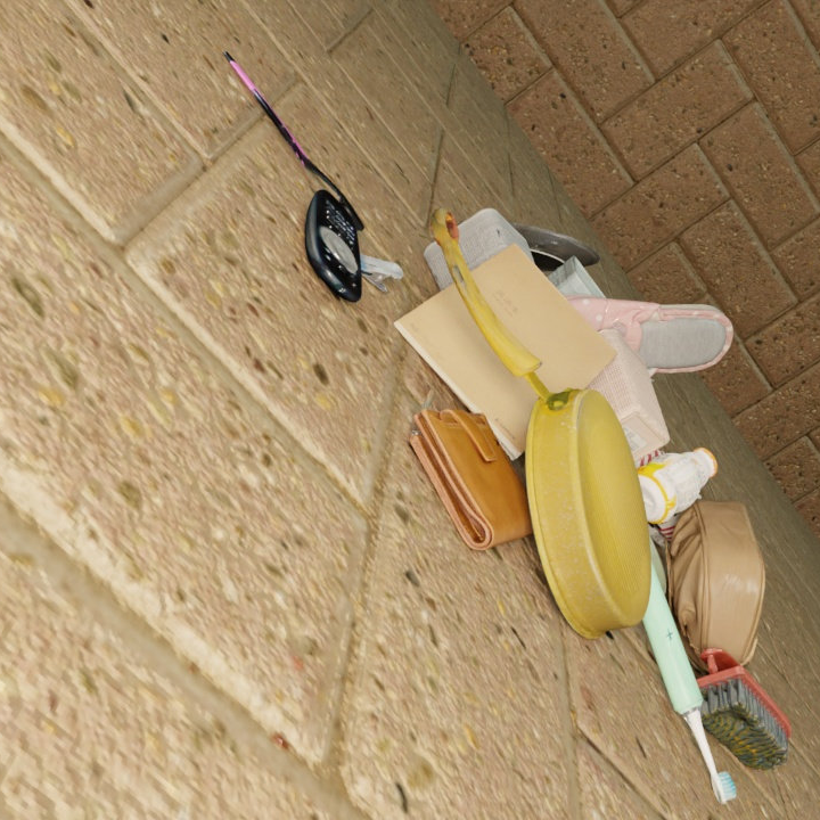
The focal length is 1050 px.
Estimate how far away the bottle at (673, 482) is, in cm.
110.2
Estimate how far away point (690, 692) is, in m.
0.876
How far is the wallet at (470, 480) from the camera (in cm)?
76.6
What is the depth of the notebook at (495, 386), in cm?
93.3
